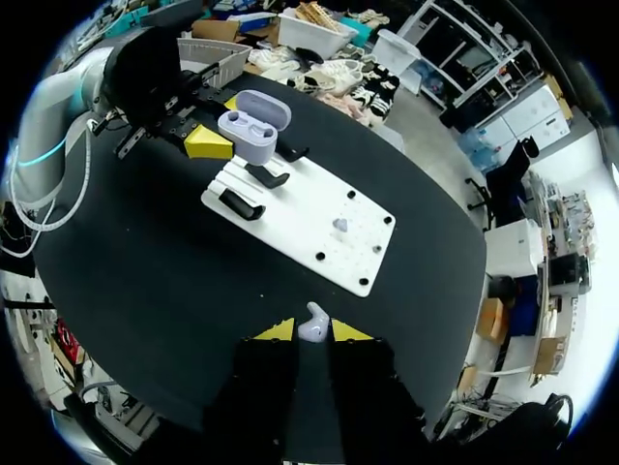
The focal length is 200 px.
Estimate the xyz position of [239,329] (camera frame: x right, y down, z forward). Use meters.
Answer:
(-0.104, 0.120, 0.253)

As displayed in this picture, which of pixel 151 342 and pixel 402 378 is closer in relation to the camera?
pixel 151 342

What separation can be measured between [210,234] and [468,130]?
10.150 ft

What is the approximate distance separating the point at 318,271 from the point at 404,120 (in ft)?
7.119

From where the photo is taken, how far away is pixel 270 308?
0.271 meters

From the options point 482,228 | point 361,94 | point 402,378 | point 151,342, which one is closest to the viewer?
point 151,342

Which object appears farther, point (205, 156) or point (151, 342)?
point (151, 342)

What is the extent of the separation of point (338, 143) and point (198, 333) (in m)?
0.408

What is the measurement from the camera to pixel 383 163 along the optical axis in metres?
0.393

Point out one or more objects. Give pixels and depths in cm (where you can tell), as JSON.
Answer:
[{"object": "board", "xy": [291, 228], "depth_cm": 29.7}, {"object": "white earbud", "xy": [311, 321]}]

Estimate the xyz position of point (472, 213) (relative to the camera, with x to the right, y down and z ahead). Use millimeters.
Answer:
(1740, -325, 1731)

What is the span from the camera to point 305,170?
323 mm

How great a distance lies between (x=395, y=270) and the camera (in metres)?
0.343

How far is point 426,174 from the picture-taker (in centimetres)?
43.6

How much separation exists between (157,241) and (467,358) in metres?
2.406

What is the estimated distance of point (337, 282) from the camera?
0.984 feet

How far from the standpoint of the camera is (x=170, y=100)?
0.118 m

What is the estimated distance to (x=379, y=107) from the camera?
0.716 meters
